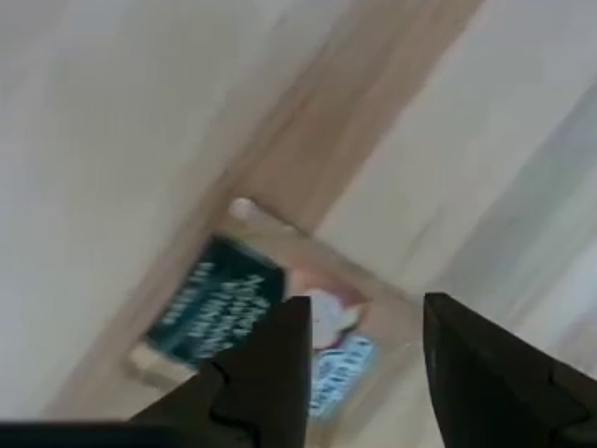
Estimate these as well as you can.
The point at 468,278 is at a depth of 18.0 centimeters.
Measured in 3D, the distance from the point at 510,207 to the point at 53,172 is 13.9 centimeters.
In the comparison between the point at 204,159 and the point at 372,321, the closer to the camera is the point at 204,159.
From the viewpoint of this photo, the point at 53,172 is 14.8 centimeters away.
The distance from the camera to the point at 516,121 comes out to 16.5 centimeters.
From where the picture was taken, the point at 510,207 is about 17.4 centimeters away.
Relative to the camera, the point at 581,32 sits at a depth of 15.9 centimeters.
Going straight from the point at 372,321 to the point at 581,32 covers 11.2 centimeters.
